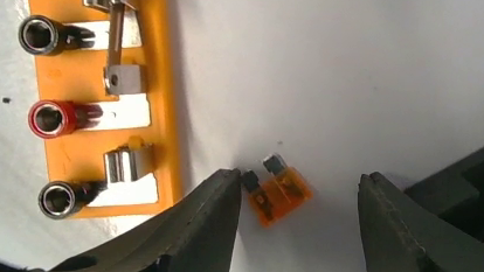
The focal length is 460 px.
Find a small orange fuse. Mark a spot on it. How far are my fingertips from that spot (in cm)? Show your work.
Where the fingertips would meet: at (289, 181), depth ≈ 14.9 cm
Small orange fuse: at (287, 192), depth ≈ 15.2 cm
Ahead = object depth − fingertip depth = 15.2 − 14.9 = 0.3 cm
Right of the fingertips ≈ -0.1 cm
Down from the fingertips ≈ 0.4 cm
Straight-line distance = √(ahead² + right² + down²) = √(0.3² + (-0.1)² + 0.4²) = 0.5 cm
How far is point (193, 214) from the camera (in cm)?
10.1
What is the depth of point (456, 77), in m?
0.152
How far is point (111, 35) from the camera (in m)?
0.127
